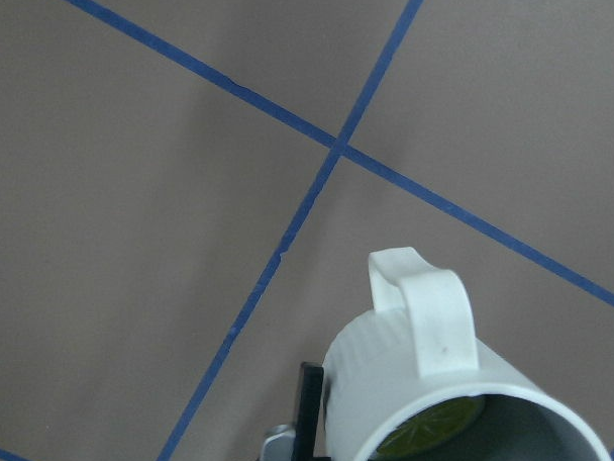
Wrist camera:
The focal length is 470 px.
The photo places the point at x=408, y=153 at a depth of 38.8 centimetres.
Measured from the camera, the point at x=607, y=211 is 40.7 centimetres away.
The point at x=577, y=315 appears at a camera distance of 42.7 centimetres.
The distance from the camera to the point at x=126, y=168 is 37.9 centimetres.
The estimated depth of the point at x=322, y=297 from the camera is 41.2 centimetres.
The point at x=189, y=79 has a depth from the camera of 36.7 centimetres.
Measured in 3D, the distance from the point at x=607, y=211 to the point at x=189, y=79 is 36.8 centimetres.
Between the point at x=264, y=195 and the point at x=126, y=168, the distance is 11.3 centimetres.
